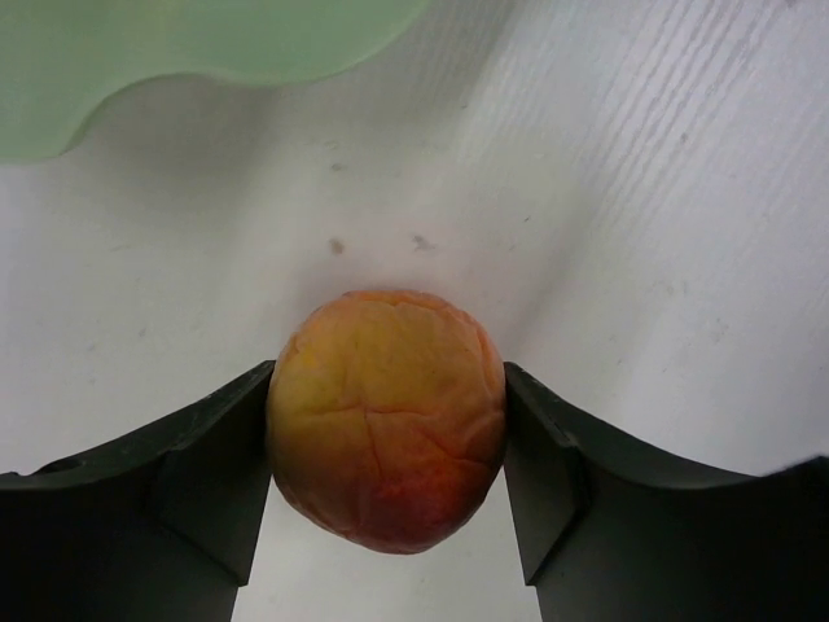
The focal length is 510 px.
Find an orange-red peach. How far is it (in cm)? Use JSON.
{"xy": [386, 426], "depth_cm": 10.5}
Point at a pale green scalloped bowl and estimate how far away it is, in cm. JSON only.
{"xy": [70, 52], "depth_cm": 9.2}
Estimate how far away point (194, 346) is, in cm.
17.9
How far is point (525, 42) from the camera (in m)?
0.139
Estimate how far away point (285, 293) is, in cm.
17.0
